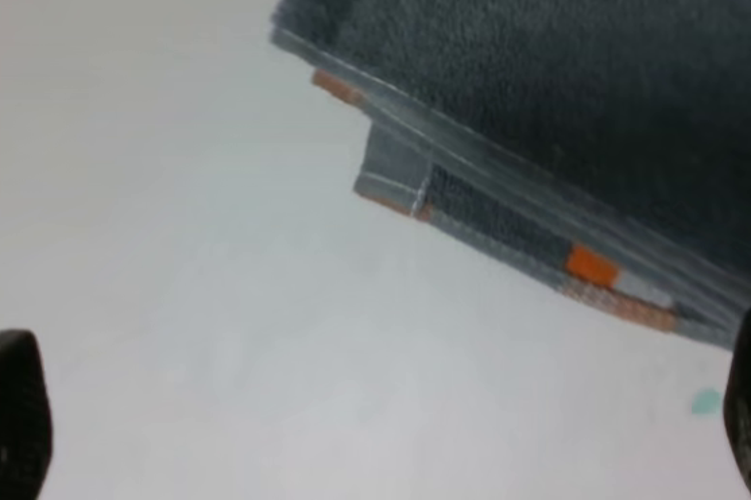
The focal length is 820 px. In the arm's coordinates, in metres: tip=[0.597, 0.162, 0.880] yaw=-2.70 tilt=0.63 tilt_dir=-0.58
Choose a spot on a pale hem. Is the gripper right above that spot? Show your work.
Pale hem: at (482, 157)
Spot straight below the gripper: (504, 336)
Error right in the picture: about 0.005 m (as if seen from straight overhead; perspective puts the point's pixel left of the landing spot)
Error up in the picture: about 0.042 m
Picture right, in the arm's axes = (cos(yaw), sin(yaw)) = (cos(-2.70), sin(-2.70)) = (-0.904, -0.427)
Picture up, in the arm's axes = (-sin(yaw), cos(yaw)) = (0.427, -0.904)
Move = error right * picture right + error up * picture up = 0.005 * (-0.904, -0.427) + 0.042 * (0.427, -0.904) = (0.013, -0.040) m
Goal = tip + move = (0.597, 0.162) + (0.013, -0.040) = (0.610, 0.122) m
Length of the move = sqrt(0.013^2 + (-0.040)^2) = 0.042 m
Lined up (within 0.02 m)? 0.042 >= 0.02, so no
